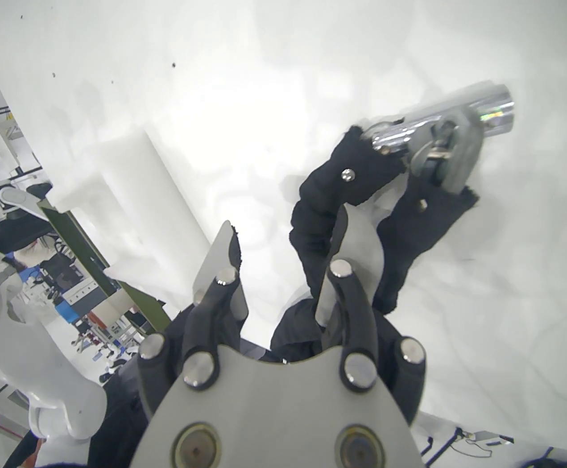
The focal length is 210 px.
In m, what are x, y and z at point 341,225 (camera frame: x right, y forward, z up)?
(0.026, 0.096, 0.004)

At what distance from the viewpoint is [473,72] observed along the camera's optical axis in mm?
75

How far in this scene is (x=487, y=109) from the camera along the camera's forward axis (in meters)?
0.08

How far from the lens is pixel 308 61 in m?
0.10

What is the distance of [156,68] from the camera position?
13.9 cm

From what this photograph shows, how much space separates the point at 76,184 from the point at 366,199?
26.6 centimetres

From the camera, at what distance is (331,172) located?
106 mm

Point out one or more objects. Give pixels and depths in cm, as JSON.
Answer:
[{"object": "chrome cylinder", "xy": [500, 112], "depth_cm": 7.4}]

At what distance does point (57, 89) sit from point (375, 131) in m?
0.34

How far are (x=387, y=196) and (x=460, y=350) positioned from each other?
0.14 meters

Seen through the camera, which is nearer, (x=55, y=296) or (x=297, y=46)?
(x=297, y=46)

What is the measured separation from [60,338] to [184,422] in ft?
20.90

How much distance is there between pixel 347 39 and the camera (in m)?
0.09

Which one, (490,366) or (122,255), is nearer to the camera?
(490,366)

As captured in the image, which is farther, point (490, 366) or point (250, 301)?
point (250, 301)

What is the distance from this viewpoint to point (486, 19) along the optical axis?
64 mm

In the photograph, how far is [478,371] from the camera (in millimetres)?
160

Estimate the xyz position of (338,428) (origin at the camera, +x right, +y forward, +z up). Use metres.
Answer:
(0.013, 0.049, -0.045)
